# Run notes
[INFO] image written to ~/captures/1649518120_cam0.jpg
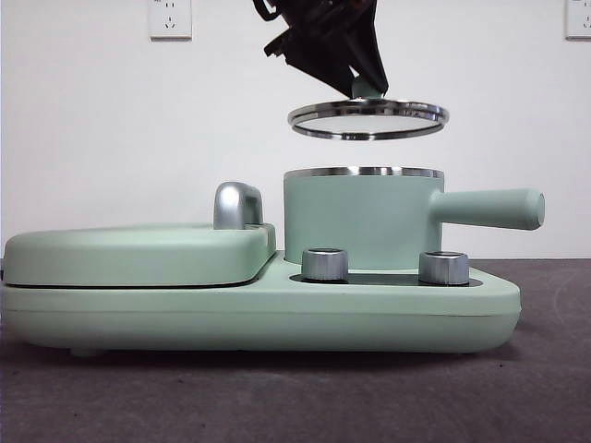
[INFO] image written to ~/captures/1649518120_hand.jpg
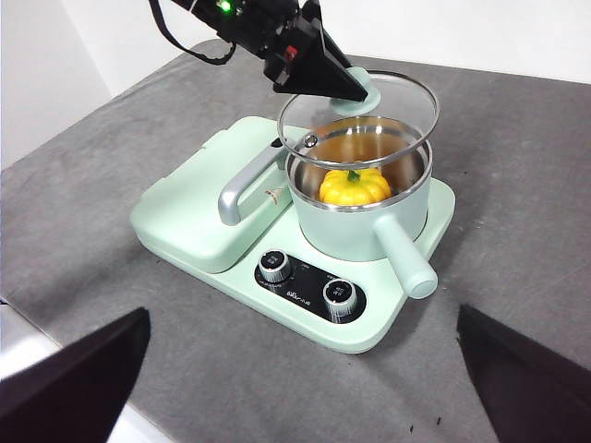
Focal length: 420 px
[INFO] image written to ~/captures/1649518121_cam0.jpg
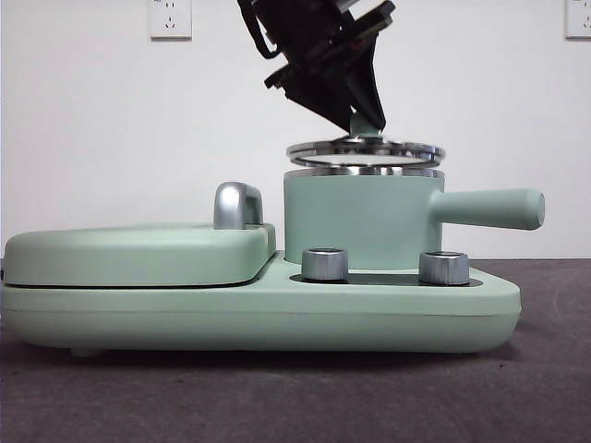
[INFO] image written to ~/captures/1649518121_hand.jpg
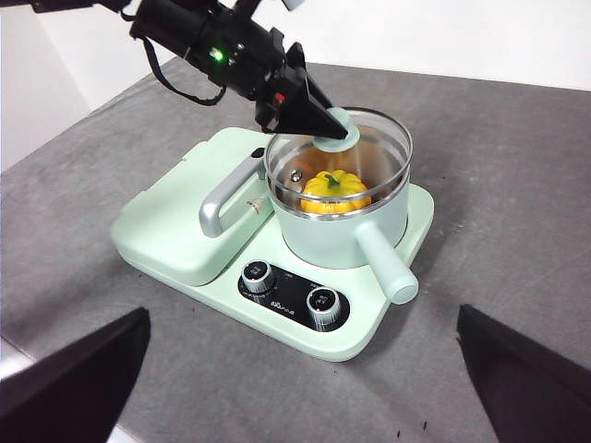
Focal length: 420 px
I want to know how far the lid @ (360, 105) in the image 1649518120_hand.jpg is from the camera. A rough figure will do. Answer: roughly 44 cm
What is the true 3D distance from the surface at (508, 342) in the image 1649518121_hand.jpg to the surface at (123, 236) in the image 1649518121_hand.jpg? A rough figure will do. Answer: roughly 50 cm
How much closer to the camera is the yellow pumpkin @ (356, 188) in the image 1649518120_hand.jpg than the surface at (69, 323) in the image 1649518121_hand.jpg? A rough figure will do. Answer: 8 cm
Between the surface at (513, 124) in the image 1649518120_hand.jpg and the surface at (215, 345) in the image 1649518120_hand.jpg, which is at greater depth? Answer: the surface at (513, 124) in the image 1649518120_hand.jpg
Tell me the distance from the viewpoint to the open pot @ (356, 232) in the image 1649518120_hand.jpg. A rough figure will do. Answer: roughly 42 cm
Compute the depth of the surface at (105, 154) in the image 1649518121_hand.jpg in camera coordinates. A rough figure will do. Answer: roughly 82 cm
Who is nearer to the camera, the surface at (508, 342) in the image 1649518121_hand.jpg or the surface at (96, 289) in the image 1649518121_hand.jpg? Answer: the surface at (508, 342) in the image 1649518121_hand.jpg
